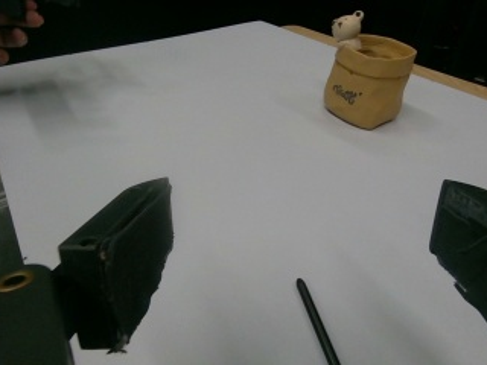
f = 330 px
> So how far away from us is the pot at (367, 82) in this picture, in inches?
12.7 in.
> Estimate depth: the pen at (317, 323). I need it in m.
0.181 m.
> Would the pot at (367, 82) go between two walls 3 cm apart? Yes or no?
No.
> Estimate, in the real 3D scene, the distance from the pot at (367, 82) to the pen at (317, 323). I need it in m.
0.235 m.
